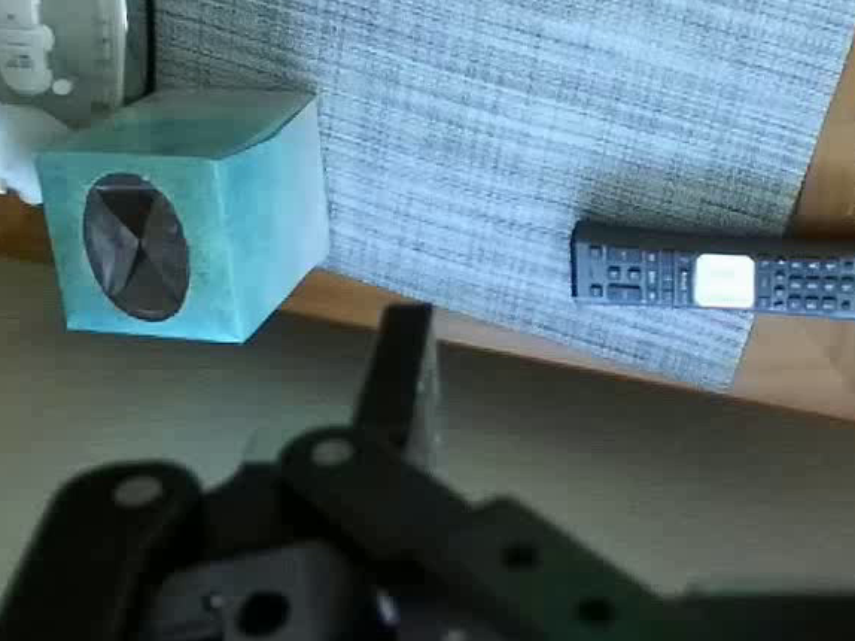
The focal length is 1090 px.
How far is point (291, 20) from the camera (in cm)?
68.1
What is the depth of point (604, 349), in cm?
71.9
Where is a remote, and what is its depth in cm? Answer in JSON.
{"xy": [642, 267], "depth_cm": 65.8}
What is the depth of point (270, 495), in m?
0.11
